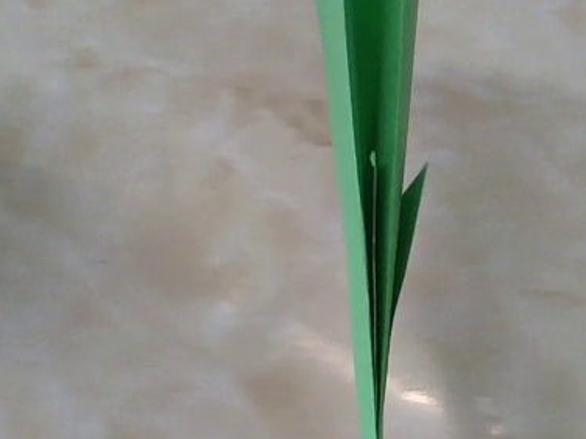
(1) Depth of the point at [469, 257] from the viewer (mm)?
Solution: It's roughly 226 mm from the lens.
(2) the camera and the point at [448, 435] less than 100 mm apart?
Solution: No
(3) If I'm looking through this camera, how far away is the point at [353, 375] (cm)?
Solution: It's about 22.7 cm away.
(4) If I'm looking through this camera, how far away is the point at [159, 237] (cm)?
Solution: Its depth is about 27.8 cm.
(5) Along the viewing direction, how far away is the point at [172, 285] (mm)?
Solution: 268 mm, roughly.
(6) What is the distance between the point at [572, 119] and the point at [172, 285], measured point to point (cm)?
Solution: That's roughly 17.7 cm.
